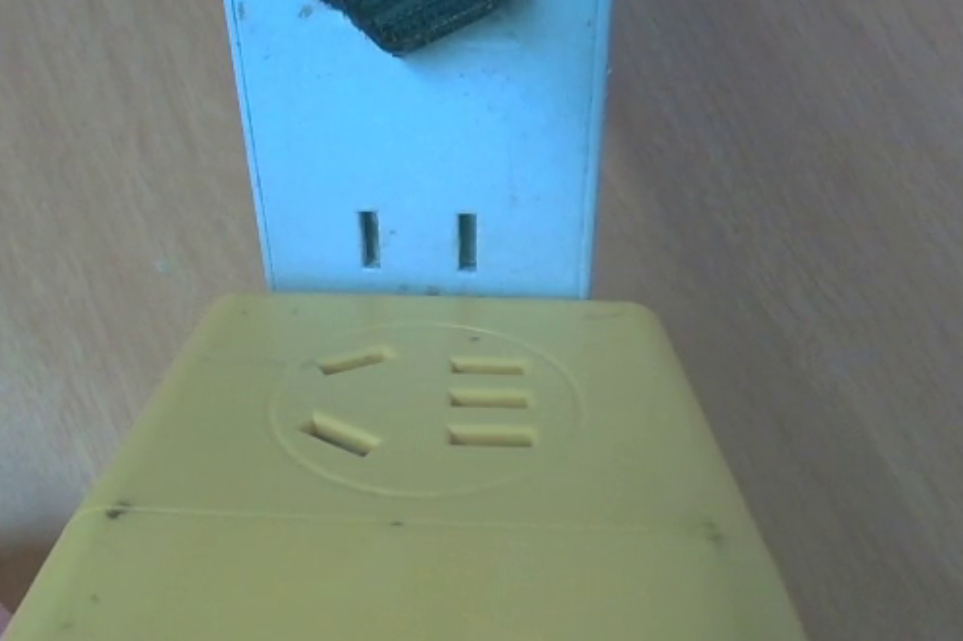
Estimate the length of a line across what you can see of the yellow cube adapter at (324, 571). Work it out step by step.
Real size: about 5.5 cm
Opposite edges: (42, 571), (775, 571)
Size in the image = 775 - 42 = 733 px
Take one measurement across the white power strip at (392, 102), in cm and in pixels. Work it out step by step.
Real size: about 4.3 cm
Opposite edges: (240, 102), (603, 102)
Size in the image = 603 - 240 = 363 px
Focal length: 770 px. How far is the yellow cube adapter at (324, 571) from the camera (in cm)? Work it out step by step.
Distance from the camera = focal length * real size / size in the image = 770 * 5.5 / 733 = 5.8 cm
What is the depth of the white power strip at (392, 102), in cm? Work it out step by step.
Distance from the camera = focal length * real size / size in the image = 770 * 4.3 / 363 = 9.1 cm
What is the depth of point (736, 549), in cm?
6.0
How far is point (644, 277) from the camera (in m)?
0.252
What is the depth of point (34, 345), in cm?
23.7
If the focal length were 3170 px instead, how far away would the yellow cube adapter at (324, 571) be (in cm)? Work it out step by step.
Distance from the camera = focal length * real size / size in the image = 3170 * 5.5 / 733 = 23.8 cm
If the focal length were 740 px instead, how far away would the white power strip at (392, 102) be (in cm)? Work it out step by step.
Distance from the camera = focal length * real size / size in the image = 740 * 4.3 / 363 = 8.8 cm
